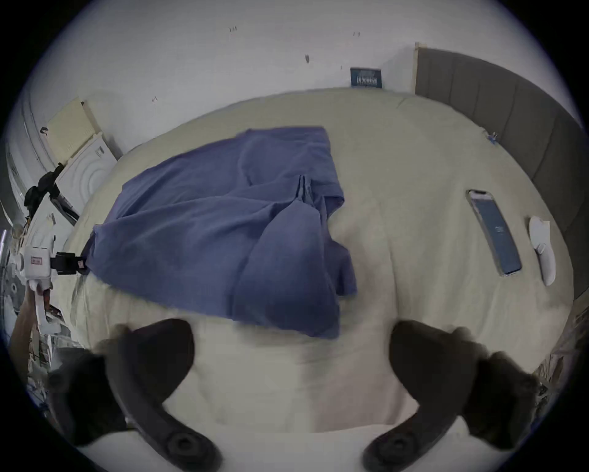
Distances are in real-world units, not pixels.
Query: Checking: how far is pixel <186, 148> from pixel <337, 146>?
Result: The distance is about 438 millimetres.
Query: Checking: how far is pixel <302, 379> from pixel <218, 135>?
Result: The distance is about 550 millimetres.
Query: Checking: how far is pixel <314, 387> from pixel <402, 253>?
Result: The distance is about 150 millimetres.
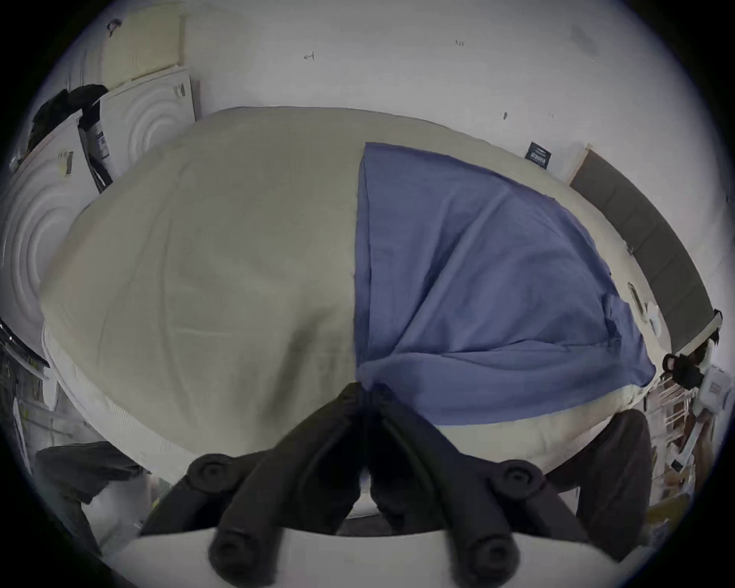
Query: Checking: how far is pixel <325, 266> from pixel <337, 143>?
Result: The distance is about 334 millimetres.
Query: Checking: how far is pixel <219, 312> from pixel <280, 199>?
Result: The distance is about 157 millimetres.
Query: Checking: how far is pixel <301, 227> from pixel <253, 243>?
Result: The distance is about 53 millimetres.
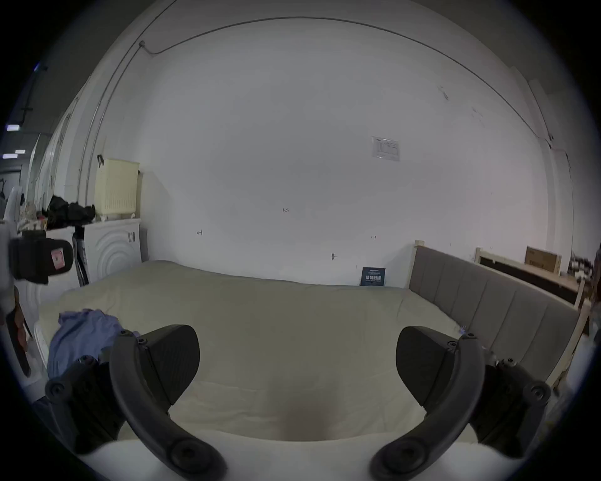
Query: Checking: how far is pixel <148, 213> from pixel <415, 206>?
Result: The distance is about 2178 millimetres.
Query: Checking: how far is pixel <294, 351> from pixel <244, 318>?
Result: The distance is about 265 millimetres.
Query: Checking: how far is pixel <145, 217> from pixel <362, 122>?
Result: The distance is about 1941 millimetres.
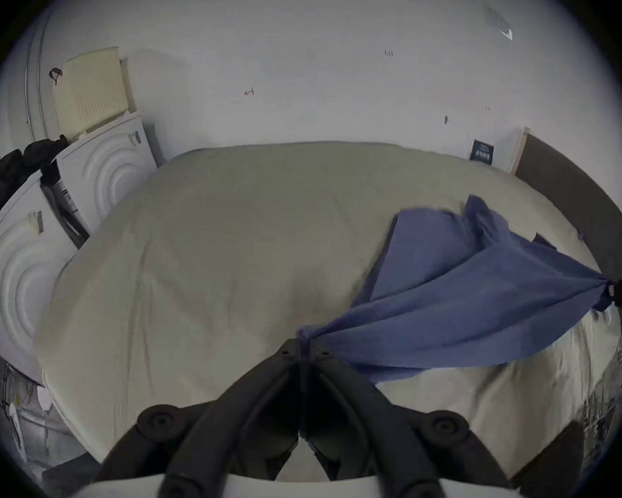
Query: Checking: how far is pixel <390, 269> from pixel <279, 297>?
Result: The distance is about 162 millimetres.
Query: Checking: how far is pixel <212, 322> from pixel <258, 164>?
Result: The distance is about 553 millimetres.
Query: Checking: how far is pixel <394, 124> from pixel <174, 113>?
Result: The distance is about 1146 millimetres.
